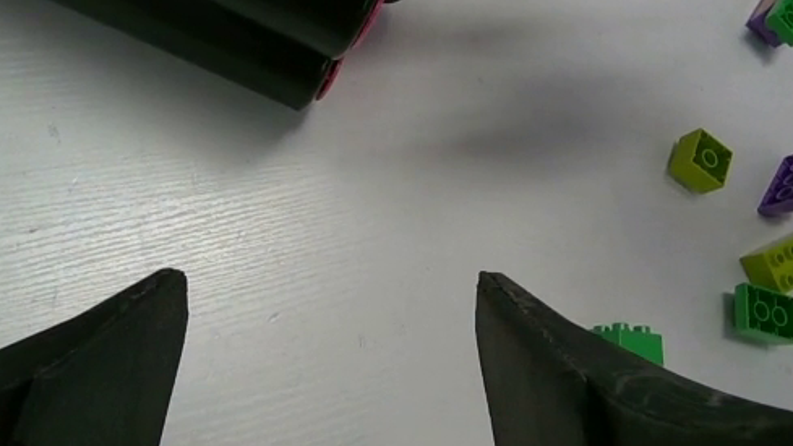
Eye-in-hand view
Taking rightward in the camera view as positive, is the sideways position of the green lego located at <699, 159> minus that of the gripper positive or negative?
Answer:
Positive
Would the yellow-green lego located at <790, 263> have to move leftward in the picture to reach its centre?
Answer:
Yes
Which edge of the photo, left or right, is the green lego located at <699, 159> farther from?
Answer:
Left
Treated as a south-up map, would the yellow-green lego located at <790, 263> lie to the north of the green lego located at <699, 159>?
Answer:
Yes
